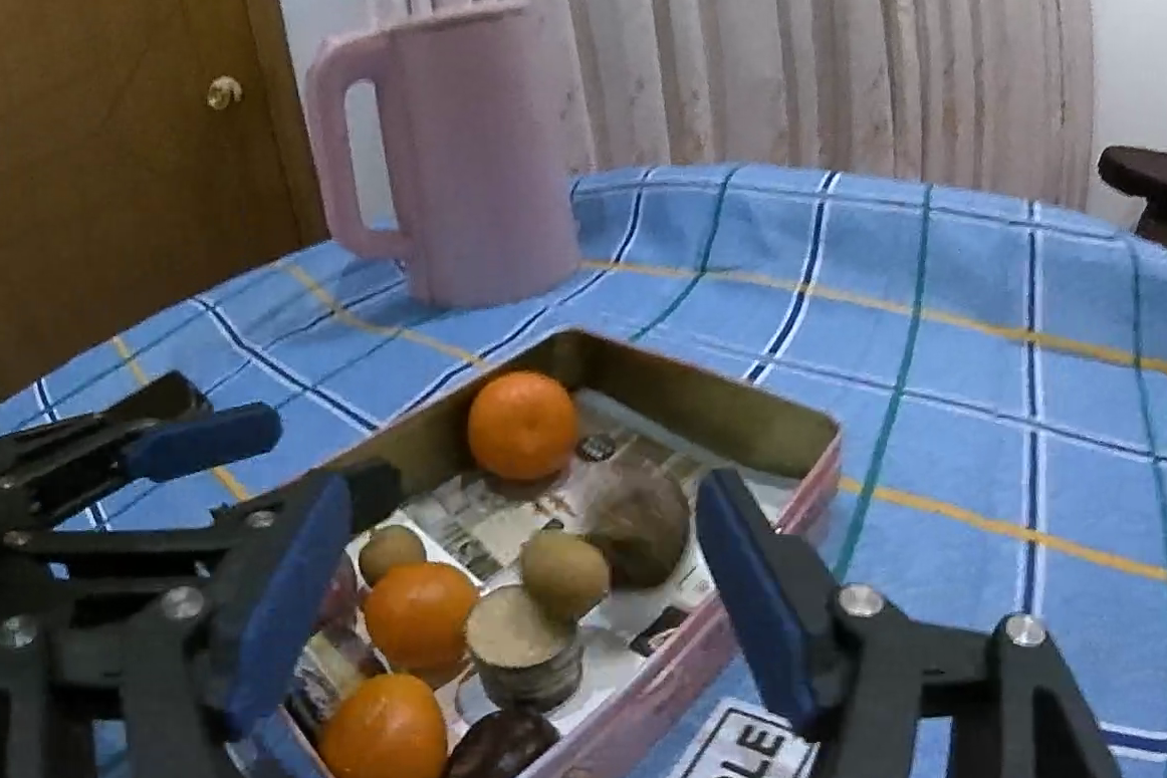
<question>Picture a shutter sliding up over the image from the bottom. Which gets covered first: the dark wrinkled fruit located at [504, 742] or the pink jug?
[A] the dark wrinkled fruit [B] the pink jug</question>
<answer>A</answer>
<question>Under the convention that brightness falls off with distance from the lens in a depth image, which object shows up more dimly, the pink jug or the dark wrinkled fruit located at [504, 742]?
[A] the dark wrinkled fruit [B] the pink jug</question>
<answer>B</answer>
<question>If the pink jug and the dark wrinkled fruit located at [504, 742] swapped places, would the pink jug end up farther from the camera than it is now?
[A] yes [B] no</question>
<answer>B</answer>
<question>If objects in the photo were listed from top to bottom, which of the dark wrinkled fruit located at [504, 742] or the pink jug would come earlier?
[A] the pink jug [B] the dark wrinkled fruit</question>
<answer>A</answer>
